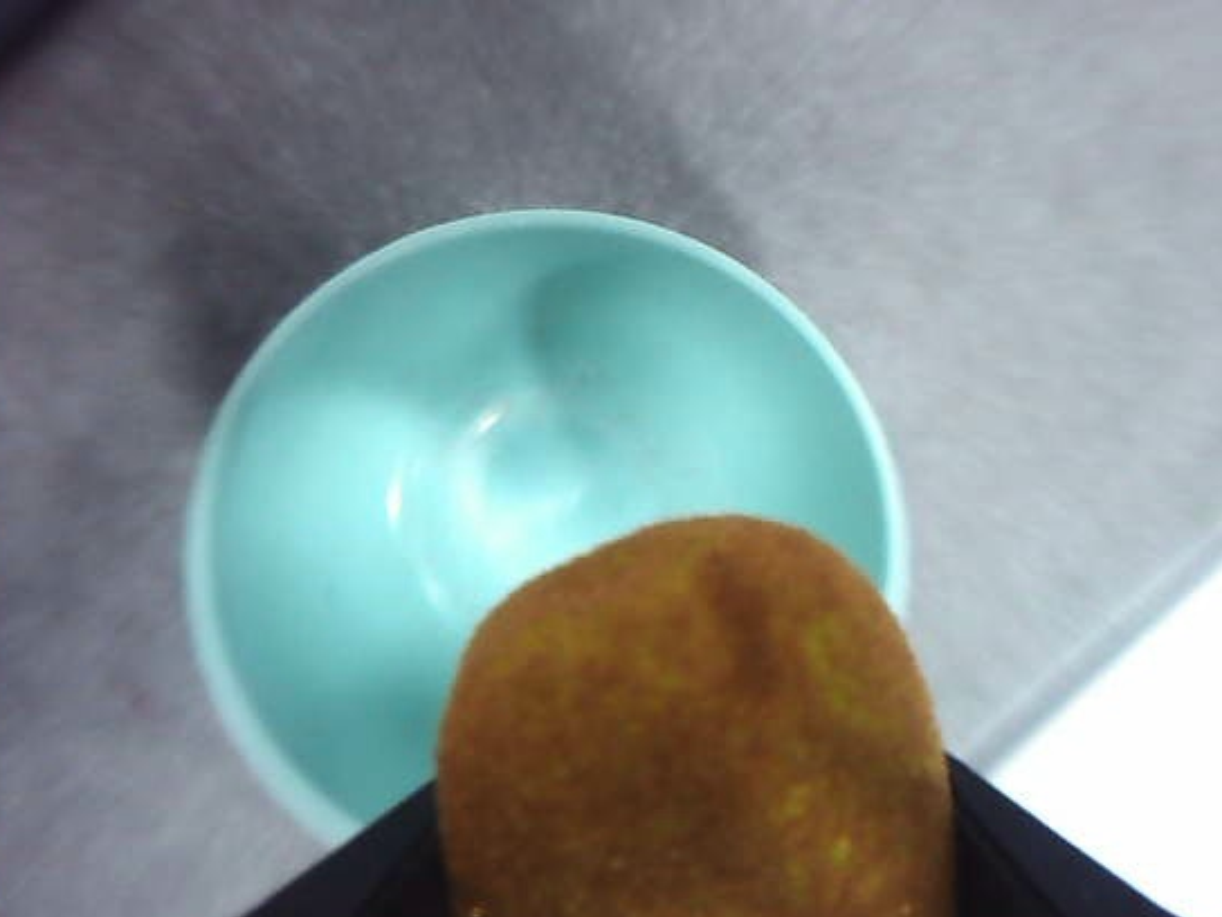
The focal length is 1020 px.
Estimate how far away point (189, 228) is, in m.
0.208
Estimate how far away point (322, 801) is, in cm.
17.8
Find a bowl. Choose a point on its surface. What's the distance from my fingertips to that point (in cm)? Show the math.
Where the fingertips would meet: pixel (714, 785), depth ≈ 12.3 cm
Bowl: pixel (517, 387), depth ≈ 22.0 cm
Ahead = object depth − fingertip depth = 22.0 − 12.3 = 9.7 cm
Right of the fingertips ≈ -4.2 cm
Down from the fingertips ≈ -6.3 cm
Distance = √(ahead² + right² + down²) = √(9.7² + (-4.2)² + (-6.3)²) = 12.3 cm
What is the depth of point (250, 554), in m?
0.182
